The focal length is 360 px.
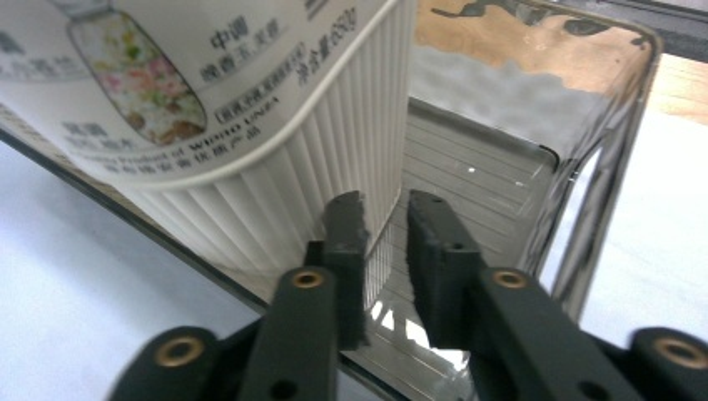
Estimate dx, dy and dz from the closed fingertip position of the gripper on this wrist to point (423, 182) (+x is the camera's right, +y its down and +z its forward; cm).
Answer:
(2.9, -1.8, 8.2)

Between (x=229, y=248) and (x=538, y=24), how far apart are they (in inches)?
6.04

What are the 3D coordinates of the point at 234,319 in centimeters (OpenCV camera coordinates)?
(-5.4, 5.4, 16.5)

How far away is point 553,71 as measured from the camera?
0.534 feet

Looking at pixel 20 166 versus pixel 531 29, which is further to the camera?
pixel 20 166

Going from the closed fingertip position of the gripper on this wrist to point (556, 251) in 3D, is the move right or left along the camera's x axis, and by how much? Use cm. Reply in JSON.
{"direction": "right", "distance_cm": 8.7}

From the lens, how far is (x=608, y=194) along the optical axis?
101 mm

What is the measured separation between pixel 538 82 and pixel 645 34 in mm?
43

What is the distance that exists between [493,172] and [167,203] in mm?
170

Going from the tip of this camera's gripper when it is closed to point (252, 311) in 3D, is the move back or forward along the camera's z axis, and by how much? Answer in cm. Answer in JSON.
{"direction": "forward", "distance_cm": 5.4}

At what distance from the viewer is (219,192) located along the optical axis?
0.199 feet

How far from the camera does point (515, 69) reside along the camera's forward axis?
17.1cm

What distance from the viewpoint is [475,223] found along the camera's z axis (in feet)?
0.592

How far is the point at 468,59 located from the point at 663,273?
13.4cm

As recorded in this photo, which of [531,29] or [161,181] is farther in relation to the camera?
[531,29]

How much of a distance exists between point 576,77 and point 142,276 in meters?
0.224

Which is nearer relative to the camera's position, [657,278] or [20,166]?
[657,278]

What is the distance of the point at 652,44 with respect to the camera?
0.129 metres

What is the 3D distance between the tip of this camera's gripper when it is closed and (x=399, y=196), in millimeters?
79

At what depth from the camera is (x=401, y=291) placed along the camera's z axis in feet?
0.546

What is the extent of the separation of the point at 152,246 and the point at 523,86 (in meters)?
0.203

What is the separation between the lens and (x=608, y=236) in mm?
173

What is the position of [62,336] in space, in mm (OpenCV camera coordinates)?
(-135, 63, 167)

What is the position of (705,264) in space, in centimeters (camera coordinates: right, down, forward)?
(16.0, 2.9, 16.3)

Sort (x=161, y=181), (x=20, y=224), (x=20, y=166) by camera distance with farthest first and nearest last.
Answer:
1. (x=20, y=166)
2. (x=20, y=224)
3. (x=161, y=181)

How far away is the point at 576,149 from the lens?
16.7cm

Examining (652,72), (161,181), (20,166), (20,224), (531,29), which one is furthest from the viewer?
(20,166)
